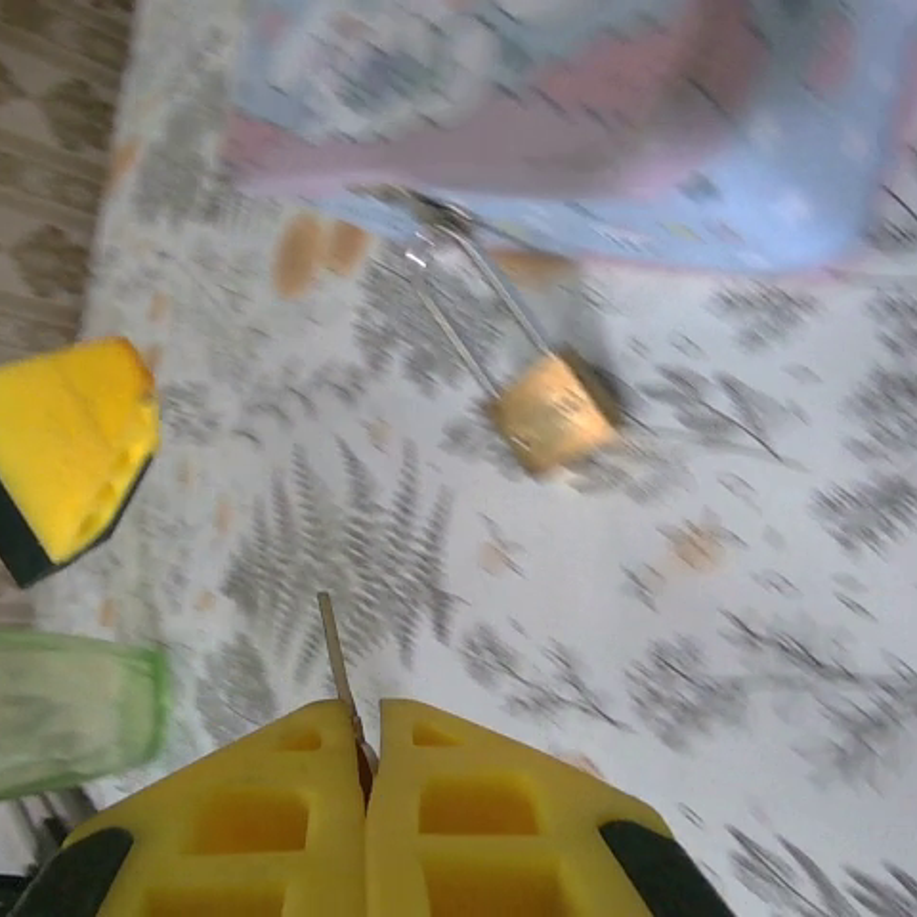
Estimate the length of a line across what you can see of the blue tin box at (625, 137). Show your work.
True size ≈ 17.8 cm
Opposite edges: (228, 137), (898, 137)
Size in the image = 898 - 228 = 670 px
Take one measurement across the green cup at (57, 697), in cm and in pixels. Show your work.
True size ≈ 7.2 cm
Opposite edges: (57, 635), (57, 788)
Size in the image = 788 - 635 = 153 px
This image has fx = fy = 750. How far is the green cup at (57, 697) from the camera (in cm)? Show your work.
Depth = focal length · true size / size in the image = 750 · 7.2 / 153 = 35.3 cm
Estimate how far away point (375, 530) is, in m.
0.270
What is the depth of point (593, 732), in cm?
18.7
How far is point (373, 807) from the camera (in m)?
0.067
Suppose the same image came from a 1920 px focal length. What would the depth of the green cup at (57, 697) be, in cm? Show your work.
Depth = focal length · true size / size in the image = 1920 · 7.2 / 153 = 90.4 cm
